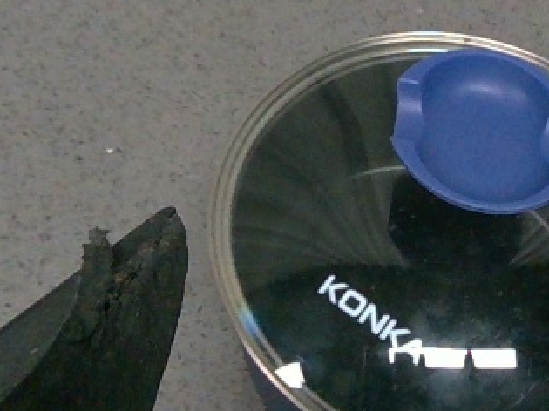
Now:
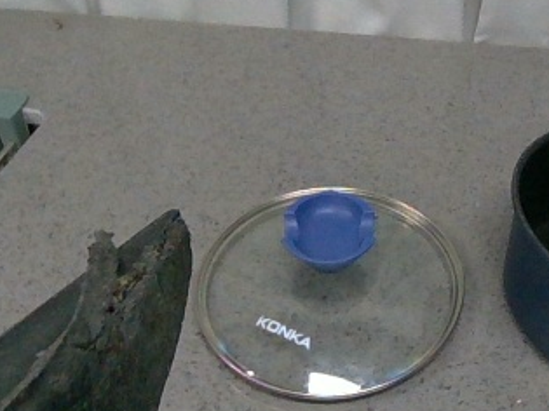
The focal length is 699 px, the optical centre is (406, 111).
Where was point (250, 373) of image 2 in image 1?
out of view
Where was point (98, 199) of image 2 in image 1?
out of view
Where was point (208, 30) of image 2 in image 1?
out of view
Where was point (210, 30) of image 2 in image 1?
out of view
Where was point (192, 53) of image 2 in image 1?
out of view
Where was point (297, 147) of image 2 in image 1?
out of view
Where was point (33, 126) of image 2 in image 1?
out of view
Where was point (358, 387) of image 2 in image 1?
out of view
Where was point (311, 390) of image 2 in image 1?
out of view
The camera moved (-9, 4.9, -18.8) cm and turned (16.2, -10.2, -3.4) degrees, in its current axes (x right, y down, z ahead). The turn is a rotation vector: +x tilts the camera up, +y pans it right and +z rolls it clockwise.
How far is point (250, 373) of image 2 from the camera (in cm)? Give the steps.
Match in image 1: out of view, so can't triangulate
Depth by eye: about 38.5 cm
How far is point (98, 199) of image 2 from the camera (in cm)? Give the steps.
Match in image 1: out of view, so can't triangulate
Depth by eye: about 50.6 cm
